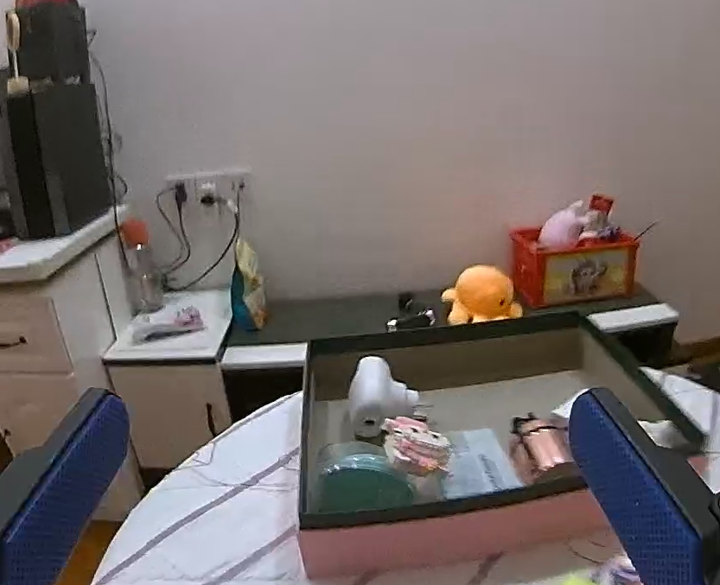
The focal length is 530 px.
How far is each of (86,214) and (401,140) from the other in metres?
0.858

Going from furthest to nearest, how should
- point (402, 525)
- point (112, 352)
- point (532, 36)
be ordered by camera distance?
point (532, 36), point (112, 352), point (402, 525)

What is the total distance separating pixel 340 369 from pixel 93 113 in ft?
3.722

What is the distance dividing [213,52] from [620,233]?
124.7 centimetres

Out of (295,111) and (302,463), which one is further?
(295,111)

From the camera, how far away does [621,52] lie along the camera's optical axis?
1.332 m

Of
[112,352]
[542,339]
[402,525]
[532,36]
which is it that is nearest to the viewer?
[402,525]

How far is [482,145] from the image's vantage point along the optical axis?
1419mm

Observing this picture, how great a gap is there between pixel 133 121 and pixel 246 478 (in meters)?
1.255

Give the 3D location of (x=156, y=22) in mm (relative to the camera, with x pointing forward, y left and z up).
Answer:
(1248, 560, 731)

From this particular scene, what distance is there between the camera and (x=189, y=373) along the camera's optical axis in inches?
46.91

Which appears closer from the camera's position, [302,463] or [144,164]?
[302,463]

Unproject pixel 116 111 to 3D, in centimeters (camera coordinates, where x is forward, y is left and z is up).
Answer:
(133.0, 68.9, 50.1)

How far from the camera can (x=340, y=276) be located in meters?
1.533

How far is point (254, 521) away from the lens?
35.3 cm

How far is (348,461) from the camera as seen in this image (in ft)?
1.108

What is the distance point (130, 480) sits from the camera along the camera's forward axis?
1.241m

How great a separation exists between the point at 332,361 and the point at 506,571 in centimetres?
26.1

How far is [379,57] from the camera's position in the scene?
132.1cm

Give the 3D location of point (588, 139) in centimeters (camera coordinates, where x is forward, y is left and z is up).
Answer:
(142.5, -67.8, 43.6)

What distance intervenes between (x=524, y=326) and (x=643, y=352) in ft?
3.113

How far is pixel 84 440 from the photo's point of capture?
8.7 centimetres

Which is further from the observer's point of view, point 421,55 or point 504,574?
point 421,55
